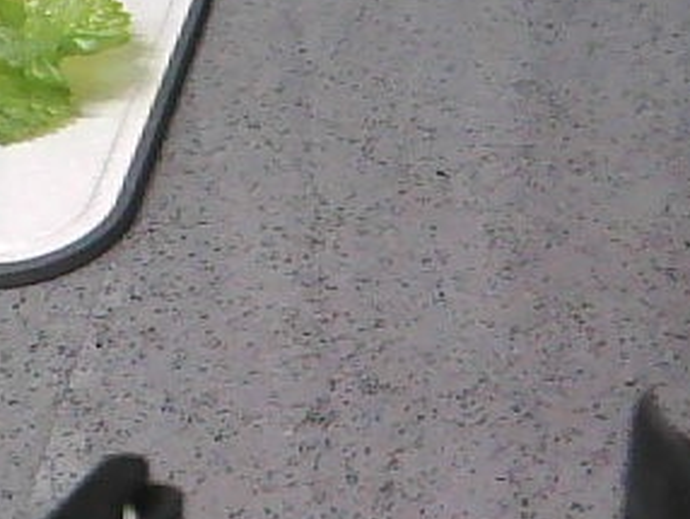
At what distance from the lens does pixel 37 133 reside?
1.617 feet

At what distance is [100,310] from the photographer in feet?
1.393

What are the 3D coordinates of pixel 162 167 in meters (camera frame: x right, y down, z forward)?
(-0.074, -0.037, 0.483)

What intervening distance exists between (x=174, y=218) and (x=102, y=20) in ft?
0.354

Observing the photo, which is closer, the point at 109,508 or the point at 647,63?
the point at 109,508

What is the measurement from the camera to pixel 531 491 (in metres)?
0.360

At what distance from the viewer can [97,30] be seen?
0.503 metres

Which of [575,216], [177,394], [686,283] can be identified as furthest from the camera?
[575,216]

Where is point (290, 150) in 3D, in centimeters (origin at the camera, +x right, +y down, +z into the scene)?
(-2.2, -4.5, 49.0)

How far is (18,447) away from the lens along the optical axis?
38.0 cm

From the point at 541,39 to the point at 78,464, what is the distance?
11.58 inches

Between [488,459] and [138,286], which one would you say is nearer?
[488,459]

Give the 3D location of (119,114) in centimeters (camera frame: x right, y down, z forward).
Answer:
(-9.5, -6.1, 50.1)

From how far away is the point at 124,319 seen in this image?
16.54 inches

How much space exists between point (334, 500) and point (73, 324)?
120 millimetres

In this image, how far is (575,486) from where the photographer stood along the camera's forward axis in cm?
36.1

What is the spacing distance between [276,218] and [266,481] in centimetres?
12.3

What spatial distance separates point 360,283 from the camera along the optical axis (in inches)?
16.88

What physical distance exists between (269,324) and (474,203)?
9.9 cm

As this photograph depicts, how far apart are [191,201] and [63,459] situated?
0.127 metres

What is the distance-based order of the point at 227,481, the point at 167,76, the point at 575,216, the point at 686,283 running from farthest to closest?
the point at 167,76 > the point at 575,216 > the point at 686,283 > the point at 227,481

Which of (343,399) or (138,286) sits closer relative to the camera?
(343,399)

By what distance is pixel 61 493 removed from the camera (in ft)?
1.205
